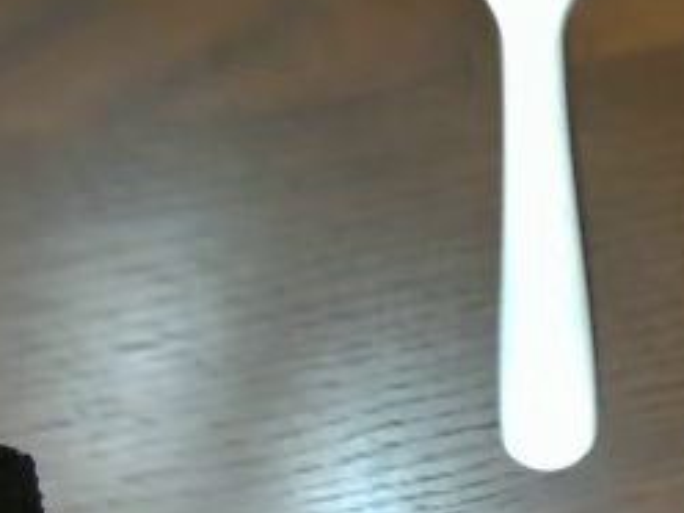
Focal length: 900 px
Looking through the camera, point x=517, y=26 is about 172 millimeters away.
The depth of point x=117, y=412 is 220 millimeters.
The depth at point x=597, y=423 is 208 millimeters.
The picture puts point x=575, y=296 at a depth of 193 millimeters.
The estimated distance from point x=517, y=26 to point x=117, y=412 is 128 millimeters.
